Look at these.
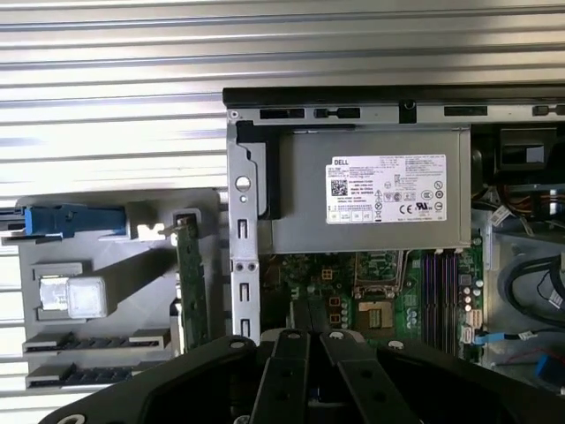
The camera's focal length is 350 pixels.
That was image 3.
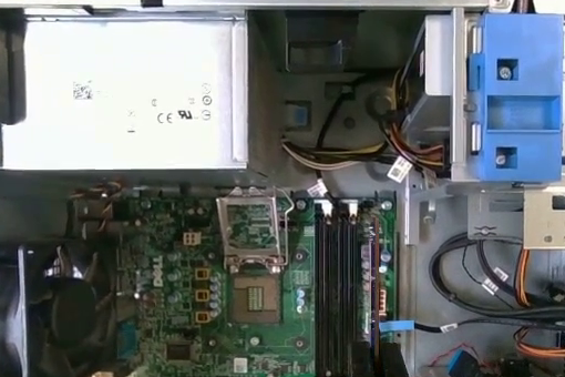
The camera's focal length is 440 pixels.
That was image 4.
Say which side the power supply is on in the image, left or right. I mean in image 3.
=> right
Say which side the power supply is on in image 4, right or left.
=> left
